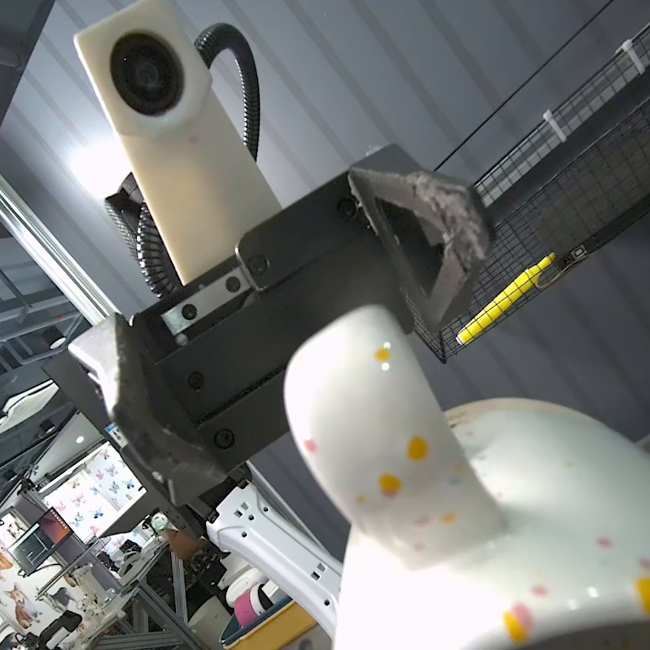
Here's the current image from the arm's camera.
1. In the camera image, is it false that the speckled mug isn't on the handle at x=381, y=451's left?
no
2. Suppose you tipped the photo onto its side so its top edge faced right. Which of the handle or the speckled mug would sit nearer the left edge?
the speckled mug
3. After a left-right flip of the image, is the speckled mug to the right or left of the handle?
left
